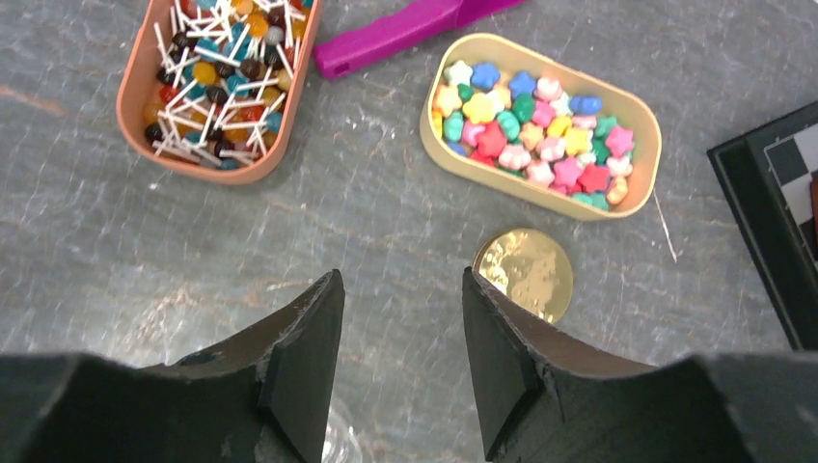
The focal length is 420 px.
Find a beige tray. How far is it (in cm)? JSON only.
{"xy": [481, 47], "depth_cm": 32.1}
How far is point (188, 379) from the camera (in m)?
0.043
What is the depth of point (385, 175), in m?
0.328
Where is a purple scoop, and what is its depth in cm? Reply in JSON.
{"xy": [365, 45], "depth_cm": 30.7}
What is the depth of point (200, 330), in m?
0.292
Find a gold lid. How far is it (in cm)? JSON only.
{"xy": [521, 260], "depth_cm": 33.0}
